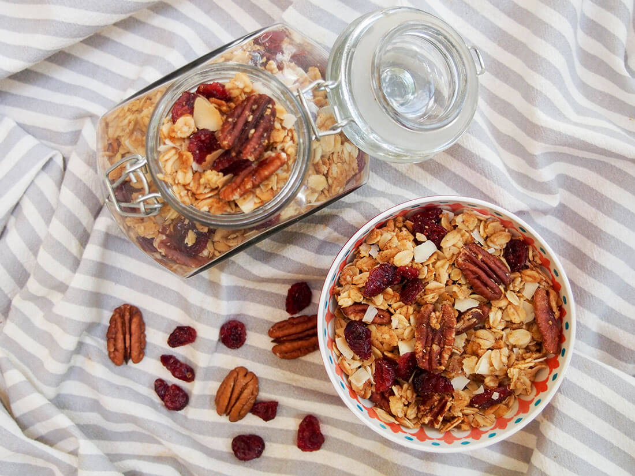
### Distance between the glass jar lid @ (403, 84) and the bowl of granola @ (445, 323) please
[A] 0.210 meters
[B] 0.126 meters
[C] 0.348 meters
B

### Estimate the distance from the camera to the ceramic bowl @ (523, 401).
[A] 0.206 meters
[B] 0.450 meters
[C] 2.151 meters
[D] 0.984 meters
B

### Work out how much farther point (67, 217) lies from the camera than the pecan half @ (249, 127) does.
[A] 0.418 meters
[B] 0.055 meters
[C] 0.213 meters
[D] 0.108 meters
D

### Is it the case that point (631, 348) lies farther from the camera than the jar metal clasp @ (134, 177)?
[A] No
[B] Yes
B

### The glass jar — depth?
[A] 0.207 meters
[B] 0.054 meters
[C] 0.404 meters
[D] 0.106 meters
C

